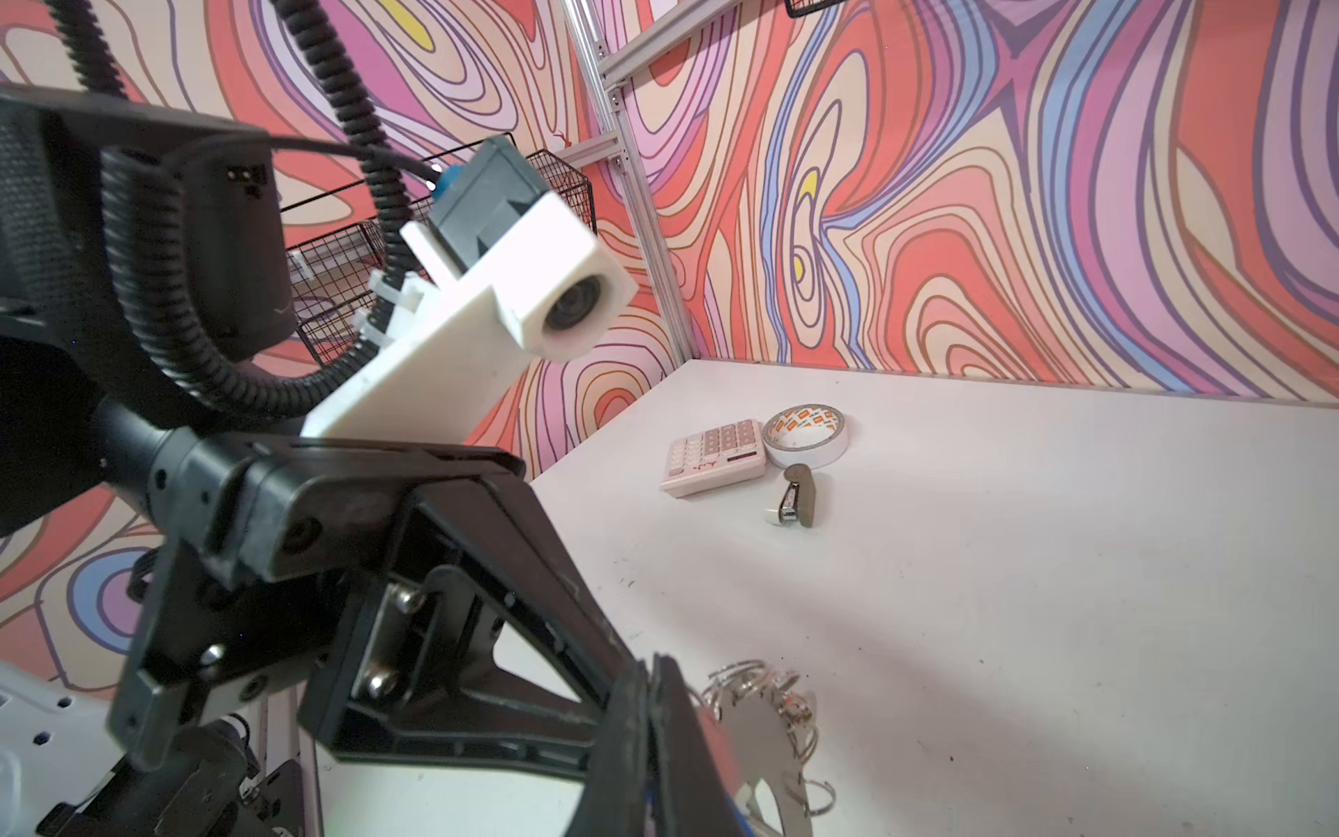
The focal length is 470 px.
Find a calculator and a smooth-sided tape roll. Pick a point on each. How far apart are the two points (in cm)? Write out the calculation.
Calculator: at (718, 457), depth ~ 54.1 cm
Smooth-sided tape roll: at (806, 434), depth ~ 52.8 cm
Offset across the image ~ 10.1 cm
Depth offset = 54.1 - 52.8 = 1.3 cm
Distance = sqrt(offset across the image**2 + depth offset**2) = sqrt(10.1**2 + 1.3**2) = 10.2 cm
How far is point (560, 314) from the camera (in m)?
0.125
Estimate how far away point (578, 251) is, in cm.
10.9
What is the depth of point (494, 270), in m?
0.113
